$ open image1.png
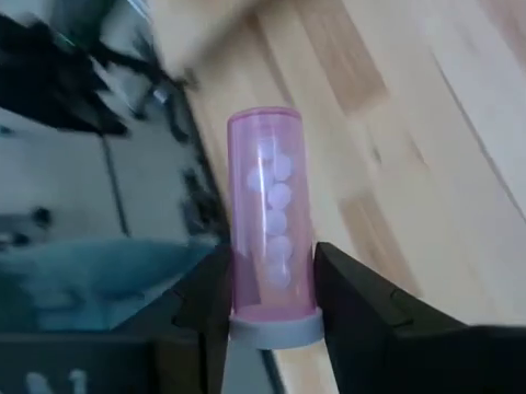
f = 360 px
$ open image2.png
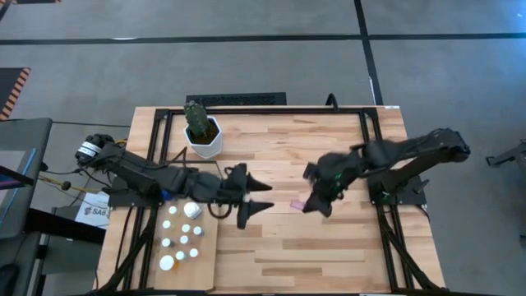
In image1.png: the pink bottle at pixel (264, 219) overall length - 7 centimeters
